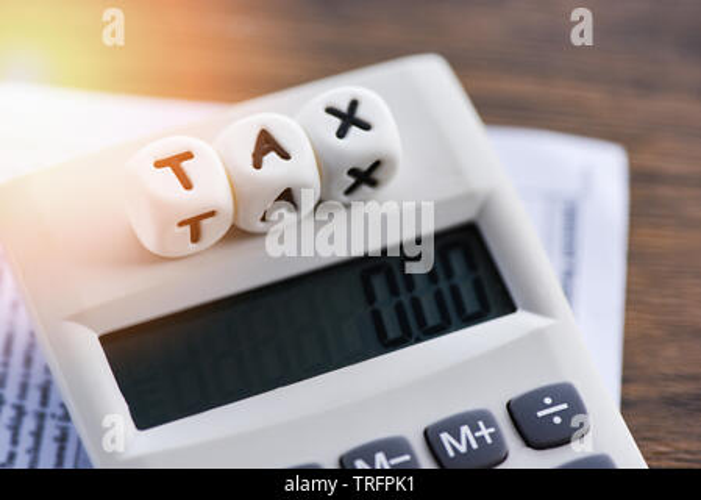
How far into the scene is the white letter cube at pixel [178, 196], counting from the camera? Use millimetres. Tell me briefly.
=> About 175 millimetres from the camera.
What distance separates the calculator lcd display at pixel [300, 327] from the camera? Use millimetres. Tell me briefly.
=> The calculator lcd display at pixel [300, 327] sits about 186 millimetres away.
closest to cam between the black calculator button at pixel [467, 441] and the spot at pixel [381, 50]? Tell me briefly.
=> the black calculator button at pixel [467, 441]
